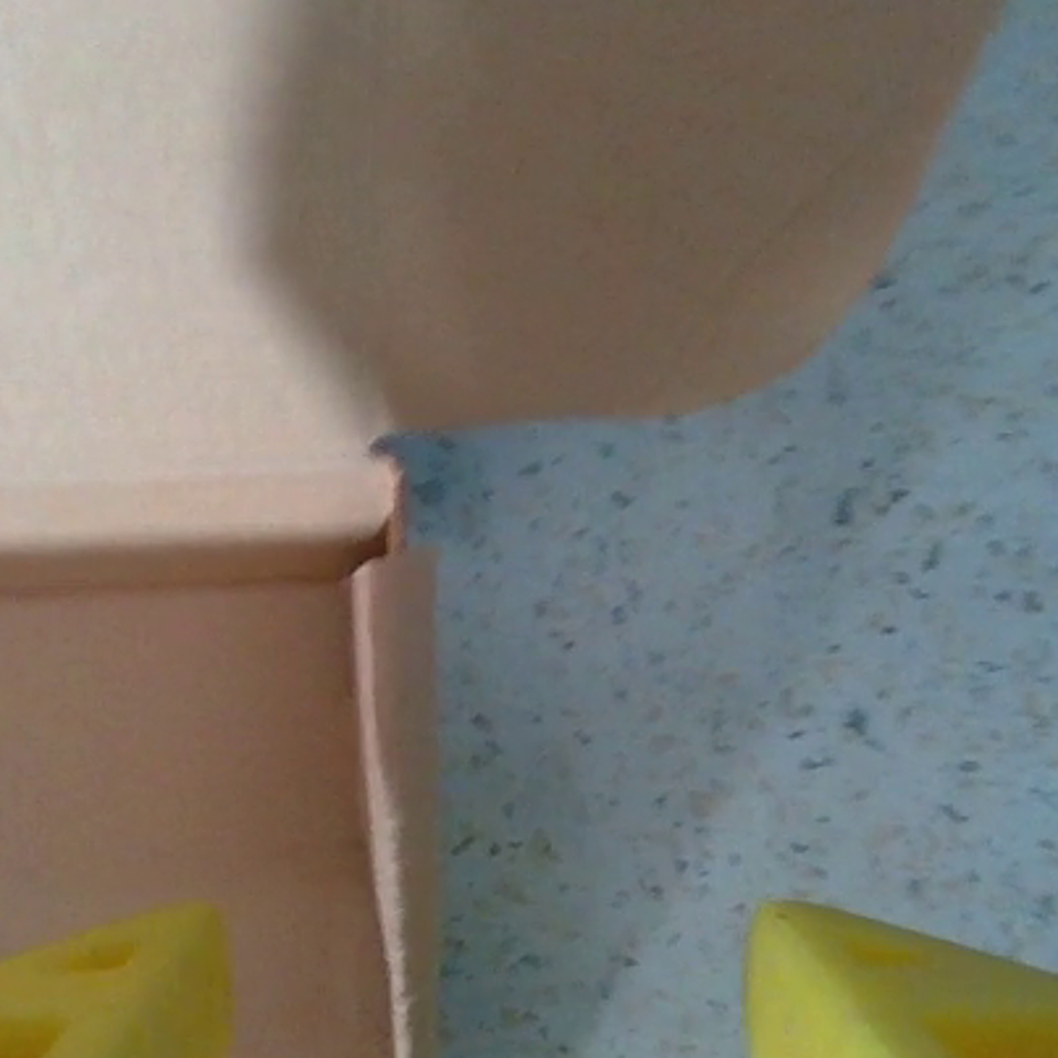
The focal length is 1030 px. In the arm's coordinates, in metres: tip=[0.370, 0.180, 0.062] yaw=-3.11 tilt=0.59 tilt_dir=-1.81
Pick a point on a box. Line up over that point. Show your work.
Box: pixel (56, 248)
Going straight down, the gripper lands at: (423, 861)
Error right in the image ≈ -0.050 m
Error up in the image ≈ 0.083 m
Image right, in the arm's axes = (cos(yaw), sin(yaw)) = (cos(-3.11), sin(-3.11)) = (-1.000, -0.032)
Image up, in the arm's axes = (-sin(yaw), cos(yaw)) = (0.032, -1.000)
Move = error right × image right + error up × image up = -0.050 × (-1.000, -0.032) + 0.083 × (0.032, -1.000) = (0.053, -0.081) m
Goal = tip + move = (0.370, 0.180) + (0.053, -0.081) = (0.423, 0.099) m
Distance to move = √(0.053² + (-0.081)²) = 0.097 m
Lined up before moving (within 0.02 m)? 0.097 ≥ 0.02, so no
